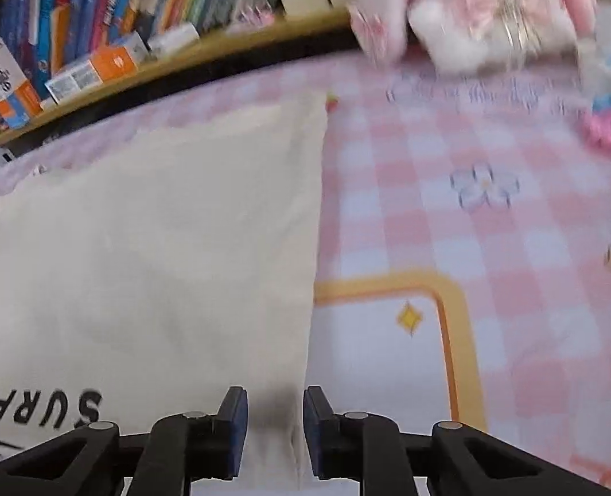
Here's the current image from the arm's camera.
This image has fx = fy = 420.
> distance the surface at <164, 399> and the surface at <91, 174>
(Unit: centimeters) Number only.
26.9
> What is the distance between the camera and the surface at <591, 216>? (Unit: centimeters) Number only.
21.3
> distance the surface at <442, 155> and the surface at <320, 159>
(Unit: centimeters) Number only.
8.8
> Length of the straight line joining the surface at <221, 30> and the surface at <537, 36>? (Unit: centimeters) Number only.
36.9
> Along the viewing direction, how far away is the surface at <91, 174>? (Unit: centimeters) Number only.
37.7
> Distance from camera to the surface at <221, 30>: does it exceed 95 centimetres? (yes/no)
No.
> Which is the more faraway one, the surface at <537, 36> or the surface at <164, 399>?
surface at <537, 36>
